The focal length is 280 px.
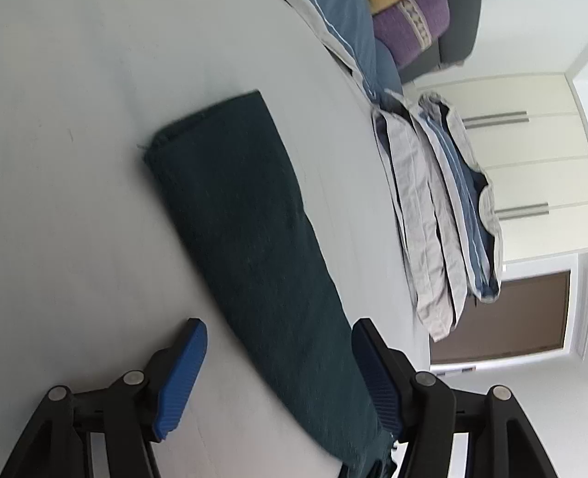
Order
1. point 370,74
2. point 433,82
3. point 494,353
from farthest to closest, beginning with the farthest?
point 494,353 > point 433,82 > point 370,74

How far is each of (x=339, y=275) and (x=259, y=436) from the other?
0.574ft

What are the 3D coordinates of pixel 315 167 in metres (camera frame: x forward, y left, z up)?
(0.276, -0.022, 0.070)

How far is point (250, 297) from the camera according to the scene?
143 mm

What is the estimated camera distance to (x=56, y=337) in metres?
0.06

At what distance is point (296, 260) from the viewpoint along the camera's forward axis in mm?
186

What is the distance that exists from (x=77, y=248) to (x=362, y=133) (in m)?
0.56

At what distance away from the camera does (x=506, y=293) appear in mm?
2434

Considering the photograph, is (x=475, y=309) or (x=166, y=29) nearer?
(x=166, y=29)

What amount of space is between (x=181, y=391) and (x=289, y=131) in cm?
21.7

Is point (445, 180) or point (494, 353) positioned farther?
point (494, 353)

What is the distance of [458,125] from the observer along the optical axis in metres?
0.84

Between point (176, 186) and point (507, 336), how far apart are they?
3.54 metres

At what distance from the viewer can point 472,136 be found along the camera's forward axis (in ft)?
6.59

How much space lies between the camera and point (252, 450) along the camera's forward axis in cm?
12.8

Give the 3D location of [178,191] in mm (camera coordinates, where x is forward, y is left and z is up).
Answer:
(118, 51, 21)

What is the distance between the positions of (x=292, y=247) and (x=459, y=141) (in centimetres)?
93.3

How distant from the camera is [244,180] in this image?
151 mm

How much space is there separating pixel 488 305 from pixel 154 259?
334.0 centimetres

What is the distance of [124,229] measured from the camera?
3.75 inches

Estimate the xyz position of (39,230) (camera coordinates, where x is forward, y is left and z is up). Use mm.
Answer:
(64, 81, 4)

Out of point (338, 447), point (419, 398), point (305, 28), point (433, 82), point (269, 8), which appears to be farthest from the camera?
point (433, 82)
